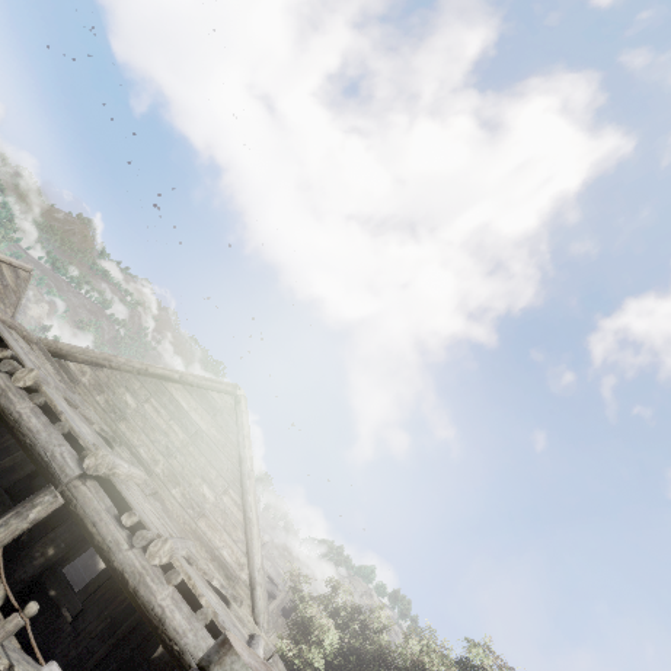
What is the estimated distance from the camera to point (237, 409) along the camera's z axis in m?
11.8

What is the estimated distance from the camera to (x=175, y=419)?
1138 centimetres

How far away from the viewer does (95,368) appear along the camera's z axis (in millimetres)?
11610

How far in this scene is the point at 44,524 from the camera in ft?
30.2

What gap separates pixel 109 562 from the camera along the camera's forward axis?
24.7 feet

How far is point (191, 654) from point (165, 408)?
18.6ft

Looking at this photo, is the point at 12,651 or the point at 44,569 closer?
the point at 12,651

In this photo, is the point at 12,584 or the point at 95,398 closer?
the point at 12,584

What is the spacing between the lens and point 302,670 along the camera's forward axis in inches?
711

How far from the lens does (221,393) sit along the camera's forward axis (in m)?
12.0

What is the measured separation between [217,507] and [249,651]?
745cm

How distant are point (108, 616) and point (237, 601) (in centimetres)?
241

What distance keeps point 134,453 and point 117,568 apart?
361 centimetres

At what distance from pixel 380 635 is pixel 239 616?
14999 millimetres

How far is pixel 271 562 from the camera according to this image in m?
29.6

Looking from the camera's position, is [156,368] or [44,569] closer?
[44,569]

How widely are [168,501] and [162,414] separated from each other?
208 cm

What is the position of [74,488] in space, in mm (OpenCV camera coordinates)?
(-4420, 2577, 7870)

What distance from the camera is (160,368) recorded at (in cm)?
1186

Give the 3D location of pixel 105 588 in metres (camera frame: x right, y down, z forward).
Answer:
(-4.48, 4.90, 9.11)

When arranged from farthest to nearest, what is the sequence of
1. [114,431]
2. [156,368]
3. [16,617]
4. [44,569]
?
[156,368] → [114,431] → [44,569] → [16,617]

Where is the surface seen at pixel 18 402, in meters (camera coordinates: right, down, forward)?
(-5.72, 1.20, 8.28)

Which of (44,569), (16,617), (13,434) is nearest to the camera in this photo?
(16,617)
